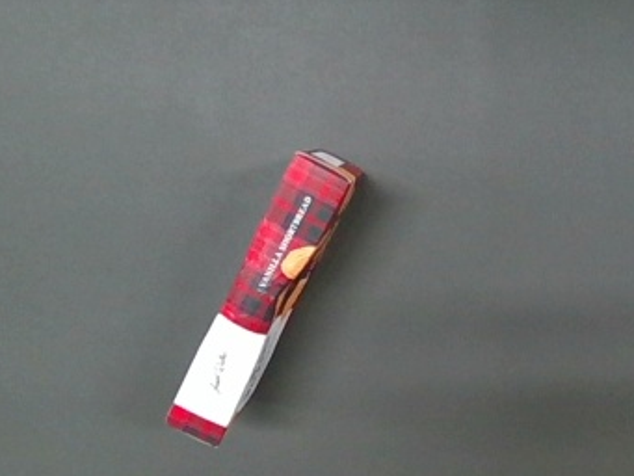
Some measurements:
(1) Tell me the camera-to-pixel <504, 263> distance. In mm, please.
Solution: It's about 552 mm away.
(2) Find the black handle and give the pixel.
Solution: This image doesn't seem to have a black handle in it.
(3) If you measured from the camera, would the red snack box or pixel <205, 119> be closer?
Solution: Looks like the red snack box.
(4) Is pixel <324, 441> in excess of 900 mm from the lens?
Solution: no
